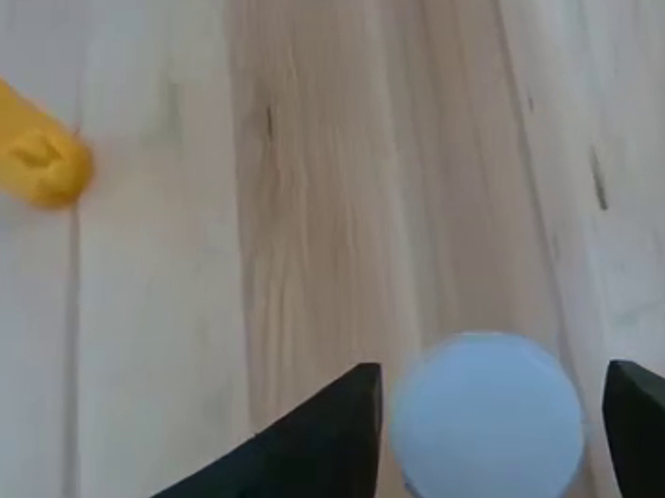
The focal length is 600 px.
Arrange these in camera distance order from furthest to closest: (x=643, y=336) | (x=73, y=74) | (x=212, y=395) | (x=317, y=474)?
(x=73, y=74) → (x=212, y=395) → (x=643, y=336) → (x=317, y=474)

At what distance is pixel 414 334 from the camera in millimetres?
145

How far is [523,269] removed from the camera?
0.143 metres

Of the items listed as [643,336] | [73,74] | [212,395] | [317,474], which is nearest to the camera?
[317,474]

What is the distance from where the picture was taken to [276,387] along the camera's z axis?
0.149 meters

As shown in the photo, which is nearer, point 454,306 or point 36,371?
point 454,306

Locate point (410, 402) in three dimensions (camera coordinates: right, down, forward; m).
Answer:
(0.011, 0.022, 0.082)

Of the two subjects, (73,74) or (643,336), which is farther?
(73,74)

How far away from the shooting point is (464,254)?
0.484 ft

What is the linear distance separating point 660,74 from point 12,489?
195mm

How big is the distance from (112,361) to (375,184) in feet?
0.264

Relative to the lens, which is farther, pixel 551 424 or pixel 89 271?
pixel 89 271

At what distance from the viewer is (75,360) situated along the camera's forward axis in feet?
0.537

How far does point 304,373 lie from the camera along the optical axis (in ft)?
0.486

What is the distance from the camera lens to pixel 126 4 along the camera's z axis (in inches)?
7.69

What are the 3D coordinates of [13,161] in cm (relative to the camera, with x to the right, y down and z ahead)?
(-7.5, -2.1, 16.1)

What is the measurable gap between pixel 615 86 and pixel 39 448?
6.83 inches

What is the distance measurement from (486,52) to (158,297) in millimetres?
109

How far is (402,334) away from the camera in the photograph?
0.477ft

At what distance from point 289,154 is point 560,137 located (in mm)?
72

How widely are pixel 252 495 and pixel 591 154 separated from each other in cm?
12.4

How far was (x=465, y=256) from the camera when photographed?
0.483 ft

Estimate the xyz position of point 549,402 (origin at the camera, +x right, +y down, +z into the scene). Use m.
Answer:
(0.029, 0.021, 0.076)
